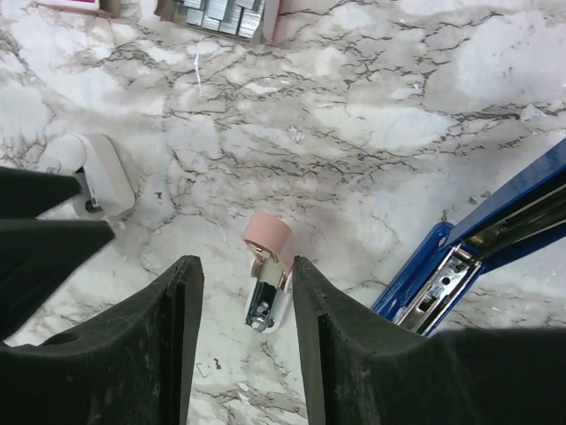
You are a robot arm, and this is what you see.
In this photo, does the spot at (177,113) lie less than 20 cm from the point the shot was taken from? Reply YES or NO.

NO

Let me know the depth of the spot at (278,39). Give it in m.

~0.233 m

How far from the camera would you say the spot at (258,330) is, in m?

~0.268 m

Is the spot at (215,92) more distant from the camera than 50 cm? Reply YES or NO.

NO

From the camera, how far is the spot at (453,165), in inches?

~8.4 in

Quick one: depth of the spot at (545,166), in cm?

~13.6 cm

